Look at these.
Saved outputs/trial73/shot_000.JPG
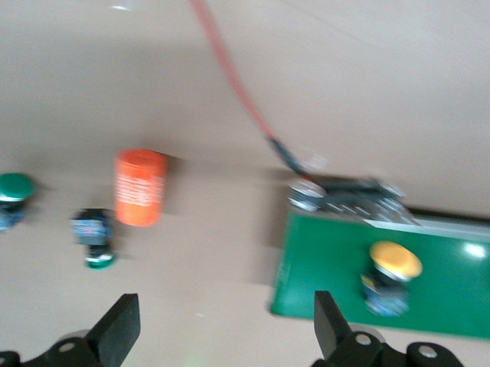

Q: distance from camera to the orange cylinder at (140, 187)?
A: About 32.3cm from the camera.
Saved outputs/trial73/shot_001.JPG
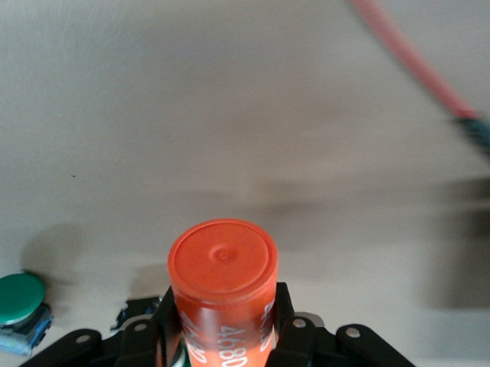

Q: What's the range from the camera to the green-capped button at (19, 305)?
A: Around 22.0cm.
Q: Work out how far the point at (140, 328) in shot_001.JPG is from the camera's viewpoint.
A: I'd say 11.3cm.
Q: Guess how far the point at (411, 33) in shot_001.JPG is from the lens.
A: Its depth is about 12.1cm.
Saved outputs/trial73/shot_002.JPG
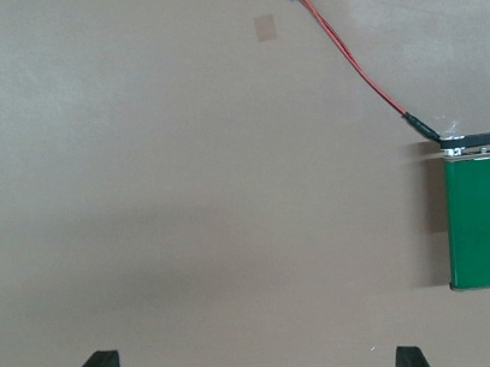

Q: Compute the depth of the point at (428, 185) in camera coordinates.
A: Roughly 56.7cm.
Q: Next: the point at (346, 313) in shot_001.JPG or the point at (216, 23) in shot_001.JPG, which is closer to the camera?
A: The point at (216, 23) in shot_001.JPG is closer.
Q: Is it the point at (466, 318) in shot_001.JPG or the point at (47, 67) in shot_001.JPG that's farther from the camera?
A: It would be the point at (466, 318) in shot_001.JPG.
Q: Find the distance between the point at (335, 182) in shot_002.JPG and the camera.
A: Roughly 58.0cm.
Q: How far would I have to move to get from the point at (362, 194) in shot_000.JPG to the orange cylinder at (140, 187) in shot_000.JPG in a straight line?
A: 23.7cm or so.
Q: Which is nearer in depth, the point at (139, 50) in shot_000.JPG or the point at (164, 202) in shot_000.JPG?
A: Should be the point at (139, 50) in shot_000.JPG.
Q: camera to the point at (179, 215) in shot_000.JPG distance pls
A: It's 38.8cm away.
